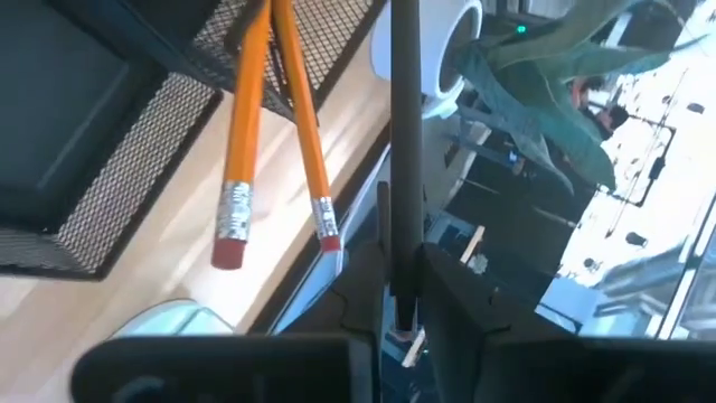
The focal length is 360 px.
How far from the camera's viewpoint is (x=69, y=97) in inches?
6.38

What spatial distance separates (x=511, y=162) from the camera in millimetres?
3470

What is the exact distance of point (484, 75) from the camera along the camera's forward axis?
1.059 feet

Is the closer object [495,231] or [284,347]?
[284,347]

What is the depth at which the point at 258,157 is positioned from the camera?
290 mm

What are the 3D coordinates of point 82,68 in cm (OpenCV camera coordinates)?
(-12.2, -5.9, 16.1)

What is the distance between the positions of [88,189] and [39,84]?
0.056 m

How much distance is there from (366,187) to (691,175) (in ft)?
13.257

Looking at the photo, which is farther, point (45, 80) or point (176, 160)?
point (176, 160)

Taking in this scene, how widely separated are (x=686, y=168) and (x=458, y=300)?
4.292 meters

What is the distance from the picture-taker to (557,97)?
0.923 feet

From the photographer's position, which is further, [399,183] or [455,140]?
[455,140]

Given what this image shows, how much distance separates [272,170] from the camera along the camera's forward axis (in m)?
0.312

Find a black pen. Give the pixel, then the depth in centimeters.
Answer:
(404, 133), 10.2 centimeters

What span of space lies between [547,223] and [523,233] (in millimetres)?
244

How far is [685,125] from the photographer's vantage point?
10.655 ft

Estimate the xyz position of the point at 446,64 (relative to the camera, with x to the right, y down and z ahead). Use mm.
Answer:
(86, -132, 349)

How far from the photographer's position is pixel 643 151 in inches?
131.57
